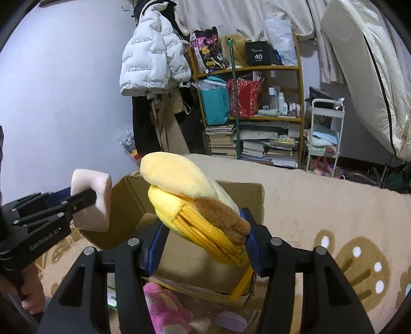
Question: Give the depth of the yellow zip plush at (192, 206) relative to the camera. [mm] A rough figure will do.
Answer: Depth: 85 mm.

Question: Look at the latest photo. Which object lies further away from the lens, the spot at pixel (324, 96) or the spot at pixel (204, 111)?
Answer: I think the spot at pixel (204, 111).

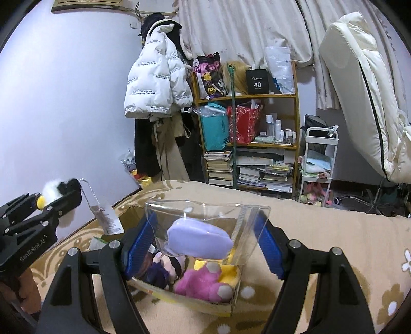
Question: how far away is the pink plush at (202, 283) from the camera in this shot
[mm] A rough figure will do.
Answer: I'd estimate 170 mm.

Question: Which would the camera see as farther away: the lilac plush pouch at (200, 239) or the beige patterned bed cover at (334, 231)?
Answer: The farther one is the beige patterned bed cover.

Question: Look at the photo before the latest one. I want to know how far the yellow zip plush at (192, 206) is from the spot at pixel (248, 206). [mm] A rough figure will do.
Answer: About 162 mm, straight-line.

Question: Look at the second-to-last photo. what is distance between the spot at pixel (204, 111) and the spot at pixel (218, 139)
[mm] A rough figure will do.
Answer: 222 mm

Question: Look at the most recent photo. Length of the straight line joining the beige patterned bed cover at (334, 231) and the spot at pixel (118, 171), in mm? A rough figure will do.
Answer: About 1395 mm, straight-line.

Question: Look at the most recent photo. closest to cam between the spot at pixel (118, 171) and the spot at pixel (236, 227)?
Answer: Should be the spot at pixel (236, 227).

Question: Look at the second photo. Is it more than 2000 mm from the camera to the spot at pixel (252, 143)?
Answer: No.

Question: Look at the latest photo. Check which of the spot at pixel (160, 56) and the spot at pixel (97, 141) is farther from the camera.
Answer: The spot at pixel (97, 141) is more distant.

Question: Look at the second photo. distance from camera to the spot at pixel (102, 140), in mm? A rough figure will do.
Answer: Approximately 1038 mm.

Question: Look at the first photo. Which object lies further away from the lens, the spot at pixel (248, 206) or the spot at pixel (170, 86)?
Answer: The spot at pixel (170, 86) sits farther back.

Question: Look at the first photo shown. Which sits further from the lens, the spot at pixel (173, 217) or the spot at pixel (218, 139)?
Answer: Looks like the spot at pixel (218, 139).

